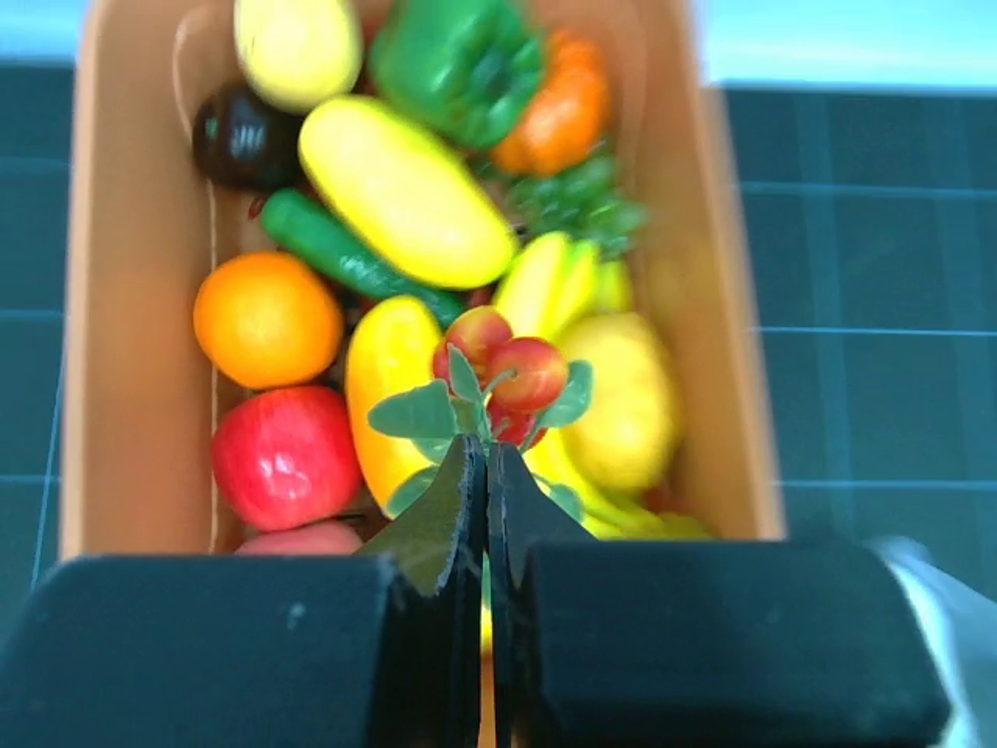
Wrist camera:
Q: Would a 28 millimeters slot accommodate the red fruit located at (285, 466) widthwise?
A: no
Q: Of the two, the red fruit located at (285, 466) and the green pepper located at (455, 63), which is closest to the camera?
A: the green pepper
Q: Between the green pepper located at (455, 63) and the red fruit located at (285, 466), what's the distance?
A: 8.1 inches
